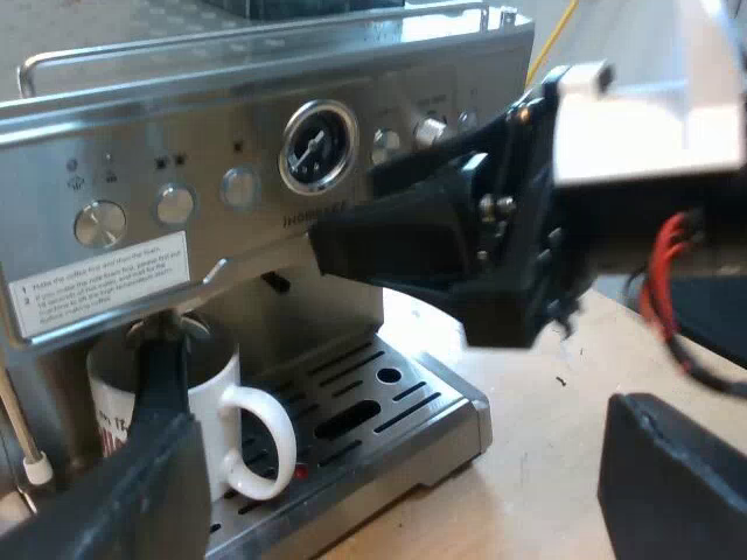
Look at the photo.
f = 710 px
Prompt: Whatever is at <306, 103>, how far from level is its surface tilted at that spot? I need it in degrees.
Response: Approx. 84°

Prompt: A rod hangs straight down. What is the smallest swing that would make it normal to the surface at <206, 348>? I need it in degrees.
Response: Approx. 25°

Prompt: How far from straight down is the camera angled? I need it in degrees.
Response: Approx. 58°

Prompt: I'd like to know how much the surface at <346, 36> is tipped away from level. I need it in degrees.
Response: Approx. 17°

